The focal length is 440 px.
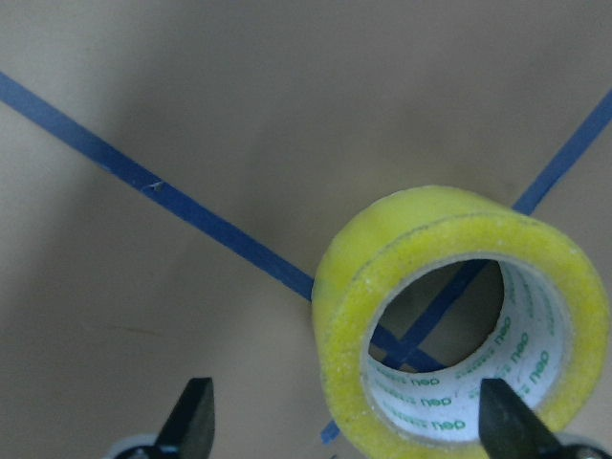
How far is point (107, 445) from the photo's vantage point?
220 mm

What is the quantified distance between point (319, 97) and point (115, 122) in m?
0.084

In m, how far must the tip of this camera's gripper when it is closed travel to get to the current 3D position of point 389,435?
0.033

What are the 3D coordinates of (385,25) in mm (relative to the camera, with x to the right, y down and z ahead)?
(31, -83, 179)

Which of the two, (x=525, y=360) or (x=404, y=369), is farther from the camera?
(x=404, y=369)

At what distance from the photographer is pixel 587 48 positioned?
18.7 centimetres

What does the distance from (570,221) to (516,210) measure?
2.7cm

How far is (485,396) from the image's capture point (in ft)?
0.465

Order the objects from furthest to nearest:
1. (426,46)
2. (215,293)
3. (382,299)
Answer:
(215,293) → (426,46) → (382,299)

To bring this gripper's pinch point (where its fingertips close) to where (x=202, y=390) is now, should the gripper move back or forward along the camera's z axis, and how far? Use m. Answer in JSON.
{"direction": "back", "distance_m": 0.024}

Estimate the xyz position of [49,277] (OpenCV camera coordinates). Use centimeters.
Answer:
(-11.5, 2.1, 19.6)

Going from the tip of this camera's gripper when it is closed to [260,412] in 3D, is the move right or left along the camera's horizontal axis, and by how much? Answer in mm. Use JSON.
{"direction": "left", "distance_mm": 36}

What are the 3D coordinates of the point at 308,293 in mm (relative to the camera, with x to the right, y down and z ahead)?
(0, 29, 206)

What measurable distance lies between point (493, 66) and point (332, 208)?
9.1 centimetres

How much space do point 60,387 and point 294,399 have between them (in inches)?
4.39

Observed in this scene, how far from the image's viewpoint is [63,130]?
0.180m

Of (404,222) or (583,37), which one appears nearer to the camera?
(404,222)

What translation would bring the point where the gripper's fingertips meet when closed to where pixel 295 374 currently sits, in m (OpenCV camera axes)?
(-0.019, 0.013, 0.057)

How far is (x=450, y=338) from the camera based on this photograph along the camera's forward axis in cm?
21.9

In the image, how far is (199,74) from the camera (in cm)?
17.9

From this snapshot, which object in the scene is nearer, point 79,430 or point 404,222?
point 404,222

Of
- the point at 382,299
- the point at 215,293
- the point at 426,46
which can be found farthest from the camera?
the point at 215,293

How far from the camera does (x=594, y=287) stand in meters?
0.164

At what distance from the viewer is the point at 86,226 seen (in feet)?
0.627

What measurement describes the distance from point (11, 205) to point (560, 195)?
242 millimetres

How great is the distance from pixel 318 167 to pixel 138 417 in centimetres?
15.0

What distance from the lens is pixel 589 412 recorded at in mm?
239
